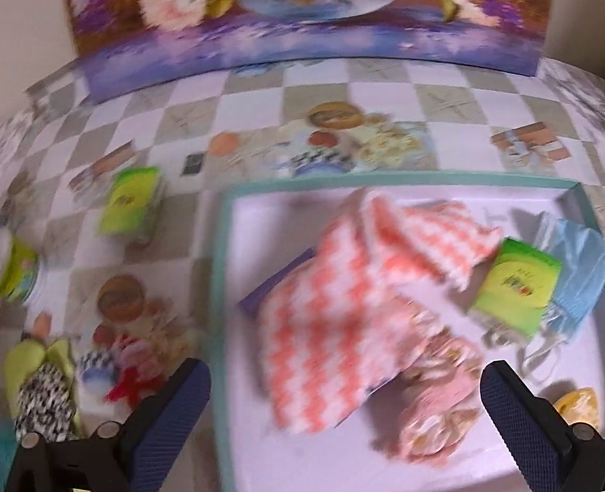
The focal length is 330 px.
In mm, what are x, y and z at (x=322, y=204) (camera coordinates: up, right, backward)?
(31, 14, -244)

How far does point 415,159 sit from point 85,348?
0.324 meters

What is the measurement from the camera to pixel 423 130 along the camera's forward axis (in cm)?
27.4

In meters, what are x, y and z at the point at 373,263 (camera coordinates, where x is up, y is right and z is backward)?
(-0.008, 0.033, -0.149)

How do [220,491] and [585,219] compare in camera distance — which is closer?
[220,491]

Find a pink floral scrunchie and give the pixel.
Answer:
(435, 401)

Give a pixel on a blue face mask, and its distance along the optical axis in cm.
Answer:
(583,264), 17.4 cm

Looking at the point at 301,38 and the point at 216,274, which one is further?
the point at 301,38

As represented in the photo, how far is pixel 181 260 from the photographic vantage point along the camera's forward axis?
0.243 metres

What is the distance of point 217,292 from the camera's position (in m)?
0.200

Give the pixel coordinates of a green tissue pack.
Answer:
(517, 285)

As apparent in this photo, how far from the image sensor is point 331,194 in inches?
9.35

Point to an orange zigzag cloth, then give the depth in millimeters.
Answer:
(348,295), 153 millimeters

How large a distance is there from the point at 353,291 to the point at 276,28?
313 millimetres

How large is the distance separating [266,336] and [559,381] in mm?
213

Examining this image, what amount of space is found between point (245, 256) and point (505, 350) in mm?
198

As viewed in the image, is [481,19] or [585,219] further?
[481,19]

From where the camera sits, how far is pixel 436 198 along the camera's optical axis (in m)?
0.238

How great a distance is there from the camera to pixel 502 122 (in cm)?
27.3

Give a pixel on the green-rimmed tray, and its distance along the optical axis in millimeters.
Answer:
[220,316], 196 millimeters

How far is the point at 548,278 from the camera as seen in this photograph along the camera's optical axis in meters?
0.173

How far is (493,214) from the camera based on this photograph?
0.230 m
